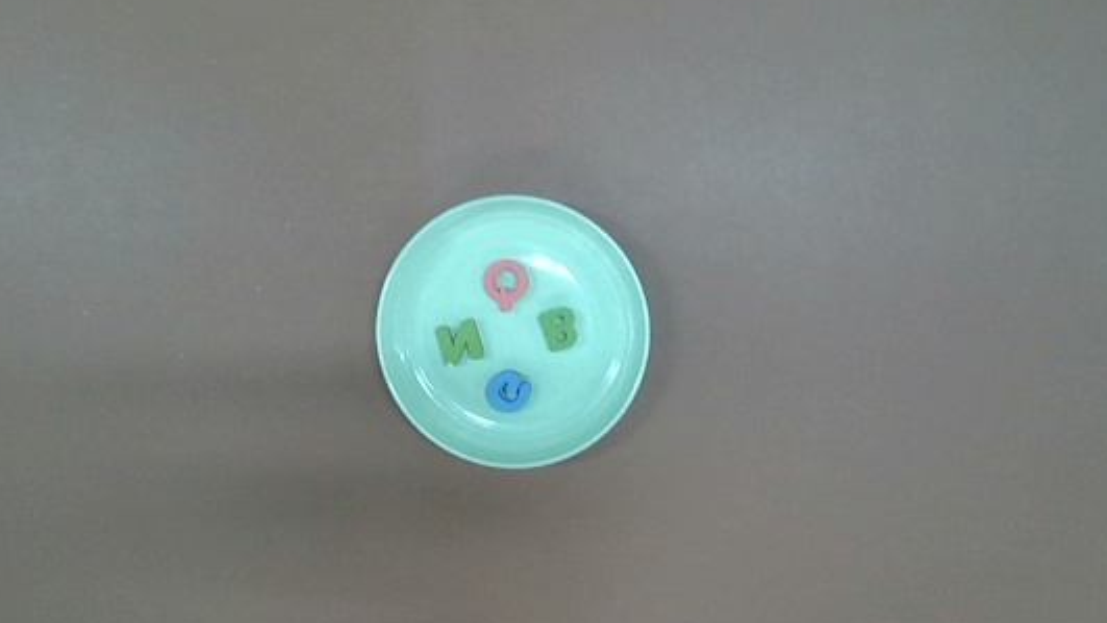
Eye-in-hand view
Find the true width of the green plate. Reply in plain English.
Side to side, the width of the green plate is about 19.7 cm.
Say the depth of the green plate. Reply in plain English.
The z-distance from the camera to the green plate is 60.4 cm.
